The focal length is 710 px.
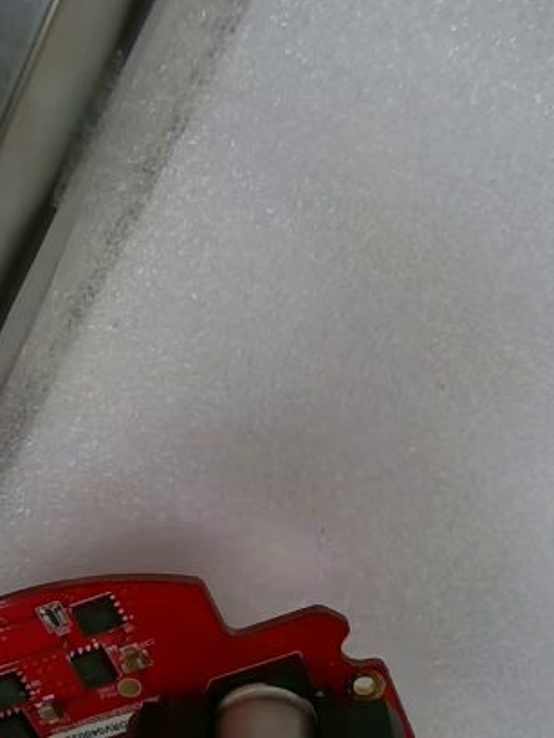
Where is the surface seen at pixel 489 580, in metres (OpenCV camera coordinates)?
(0.042, 0.042, 0.140)

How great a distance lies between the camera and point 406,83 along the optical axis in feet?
0.342

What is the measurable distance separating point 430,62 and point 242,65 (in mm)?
27

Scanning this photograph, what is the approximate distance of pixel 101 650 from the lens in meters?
0.102

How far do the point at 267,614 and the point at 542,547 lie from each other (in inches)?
2.18

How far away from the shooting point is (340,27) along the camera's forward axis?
0.101m

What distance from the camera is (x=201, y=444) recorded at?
0.122 metres

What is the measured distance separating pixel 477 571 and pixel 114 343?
3.25 inches

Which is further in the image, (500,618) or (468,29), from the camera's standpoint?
(500,618)

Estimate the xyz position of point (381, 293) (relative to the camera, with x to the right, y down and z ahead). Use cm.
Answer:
(1.7, -1.2, 11.6)

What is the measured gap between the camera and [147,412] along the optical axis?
0.119 m

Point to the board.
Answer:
(87, 666)

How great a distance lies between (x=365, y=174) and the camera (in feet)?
0.356

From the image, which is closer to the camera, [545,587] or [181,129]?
[181,129]

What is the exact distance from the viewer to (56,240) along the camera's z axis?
0.106 meters

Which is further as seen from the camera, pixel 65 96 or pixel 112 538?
pixel 112 538

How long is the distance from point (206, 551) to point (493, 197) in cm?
7.9

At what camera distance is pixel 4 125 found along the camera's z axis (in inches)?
3.05
